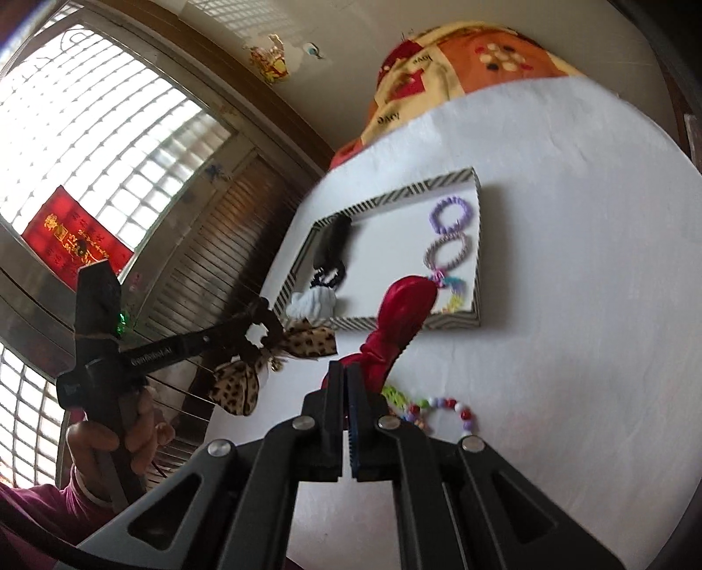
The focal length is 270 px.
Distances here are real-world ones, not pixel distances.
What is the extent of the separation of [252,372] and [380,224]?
1.038ft

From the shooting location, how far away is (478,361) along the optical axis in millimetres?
221

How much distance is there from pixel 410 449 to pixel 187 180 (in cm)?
74.2

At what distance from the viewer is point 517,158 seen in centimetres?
29.3

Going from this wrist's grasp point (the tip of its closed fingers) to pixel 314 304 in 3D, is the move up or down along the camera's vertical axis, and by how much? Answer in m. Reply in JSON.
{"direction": "up", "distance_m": 0.030}

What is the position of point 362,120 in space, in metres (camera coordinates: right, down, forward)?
(0.078, -0.600, 0.754)

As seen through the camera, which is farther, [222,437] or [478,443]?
[222,437]

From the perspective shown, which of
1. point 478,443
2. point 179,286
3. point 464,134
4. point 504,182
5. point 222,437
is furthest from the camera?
point 179,286

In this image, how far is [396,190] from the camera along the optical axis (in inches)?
15.55

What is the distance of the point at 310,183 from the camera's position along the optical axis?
2.886 feet

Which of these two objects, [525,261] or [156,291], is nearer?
[525,261]

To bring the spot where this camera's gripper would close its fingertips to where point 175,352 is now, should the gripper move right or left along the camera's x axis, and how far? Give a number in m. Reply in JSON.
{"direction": "left", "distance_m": 0.120}

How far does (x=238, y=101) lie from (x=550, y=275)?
3.091 ft

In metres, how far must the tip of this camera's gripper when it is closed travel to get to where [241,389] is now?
0.130

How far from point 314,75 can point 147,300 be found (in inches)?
31.82

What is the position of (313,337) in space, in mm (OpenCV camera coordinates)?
(-24, 37, 262)

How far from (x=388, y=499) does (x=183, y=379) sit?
53.9 centimetres

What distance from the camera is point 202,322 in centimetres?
59.7

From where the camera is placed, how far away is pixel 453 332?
25.4 centimetres

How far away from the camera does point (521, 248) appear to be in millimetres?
241

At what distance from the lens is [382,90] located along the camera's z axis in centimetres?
55.3

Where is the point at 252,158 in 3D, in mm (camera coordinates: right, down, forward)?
(-263, -428, 708)

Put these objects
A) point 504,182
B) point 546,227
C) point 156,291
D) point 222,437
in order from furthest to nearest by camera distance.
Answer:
point 156,291
point 222,437
point 504,182
point 546,227

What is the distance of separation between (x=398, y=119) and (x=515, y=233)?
388 millimetres

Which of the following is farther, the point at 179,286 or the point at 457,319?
the point at 179,286

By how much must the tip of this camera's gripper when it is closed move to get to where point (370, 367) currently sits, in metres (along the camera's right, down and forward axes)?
(0.014, -0.003, 0.002)

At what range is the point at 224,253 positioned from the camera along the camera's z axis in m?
0.651
